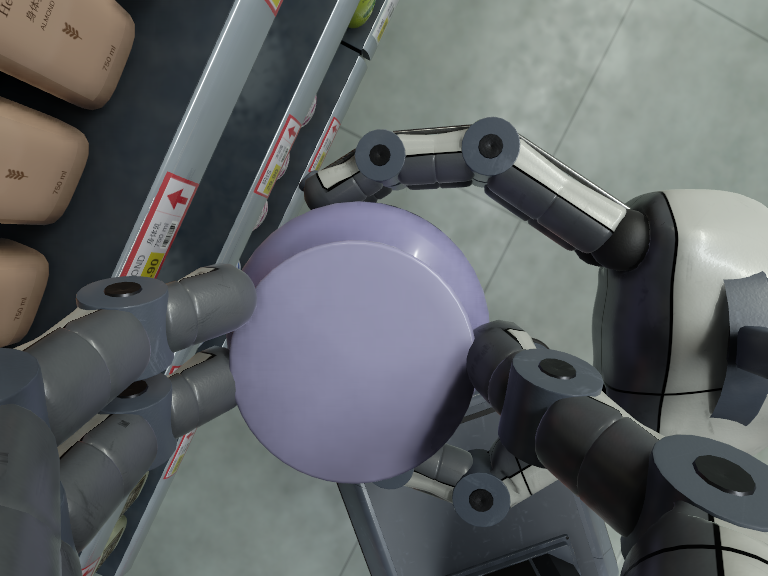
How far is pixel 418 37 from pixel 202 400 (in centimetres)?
114.5

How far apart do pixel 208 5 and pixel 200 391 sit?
14.99 inches

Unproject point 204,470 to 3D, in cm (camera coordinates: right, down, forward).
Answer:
(-41.8, 42.5, 117.6)

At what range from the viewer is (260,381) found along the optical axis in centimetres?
12.2

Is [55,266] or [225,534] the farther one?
[225,534]

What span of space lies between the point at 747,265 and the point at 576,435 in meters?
0.090

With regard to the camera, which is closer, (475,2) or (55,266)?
(55,266)

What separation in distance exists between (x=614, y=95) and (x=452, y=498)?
3.892 ft

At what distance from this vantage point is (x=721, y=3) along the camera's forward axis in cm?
112.0

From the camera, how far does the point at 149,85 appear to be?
0.396 metres

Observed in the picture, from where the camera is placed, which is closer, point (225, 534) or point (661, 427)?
point (661, 427)

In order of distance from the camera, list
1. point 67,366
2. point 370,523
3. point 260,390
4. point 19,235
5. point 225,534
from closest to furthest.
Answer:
1. point 67,366
2. point 260,390
3. point 19,235
4. point 370,523
5. point 225,534

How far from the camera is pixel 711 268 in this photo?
0.142 metres

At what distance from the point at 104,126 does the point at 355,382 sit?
0.379 metres

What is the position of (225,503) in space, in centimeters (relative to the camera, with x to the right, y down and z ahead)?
(-37.2, 50.6, 118.6)

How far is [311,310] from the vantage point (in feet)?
0.395

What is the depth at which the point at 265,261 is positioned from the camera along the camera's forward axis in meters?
0.149

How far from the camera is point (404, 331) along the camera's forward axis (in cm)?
12.1

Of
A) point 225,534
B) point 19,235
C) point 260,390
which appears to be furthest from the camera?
point 225,534

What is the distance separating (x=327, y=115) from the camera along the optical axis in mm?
987

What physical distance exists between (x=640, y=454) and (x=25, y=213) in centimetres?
41.0

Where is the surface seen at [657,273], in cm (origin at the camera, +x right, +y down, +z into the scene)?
(7.9, -0.4, 14.6)

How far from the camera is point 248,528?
1.195m
